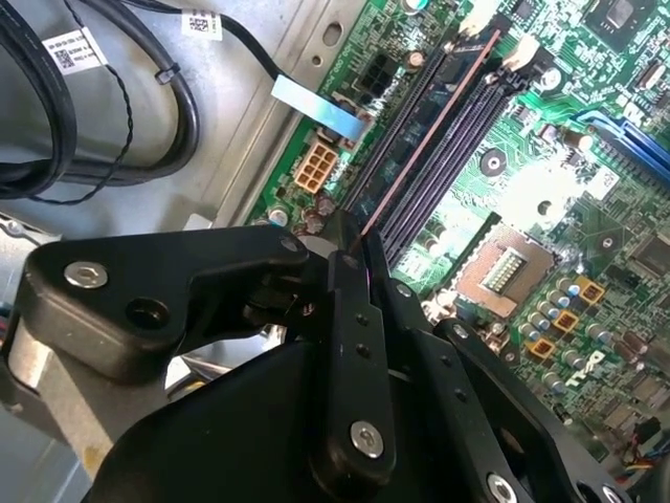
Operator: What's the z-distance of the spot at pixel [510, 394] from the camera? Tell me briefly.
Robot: 9.6 centimeters or so.
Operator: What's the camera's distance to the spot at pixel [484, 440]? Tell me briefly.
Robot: 7.3 centimeters or so.
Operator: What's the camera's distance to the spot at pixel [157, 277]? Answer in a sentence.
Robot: I'd say 7.7 centimeters.
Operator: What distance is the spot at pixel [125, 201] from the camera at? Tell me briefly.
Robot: 18.2 centimeters from the camera.
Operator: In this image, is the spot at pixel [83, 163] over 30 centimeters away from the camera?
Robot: no
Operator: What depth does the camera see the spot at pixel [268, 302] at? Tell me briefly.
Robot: Roughly 10.7 centimeters from the viewpoint.
